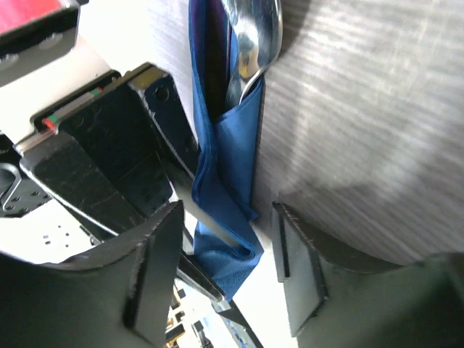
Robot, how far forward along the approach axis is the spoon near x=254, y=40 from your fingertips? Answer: 21 millimeters
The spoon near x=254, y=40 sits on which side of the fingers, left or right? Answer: right
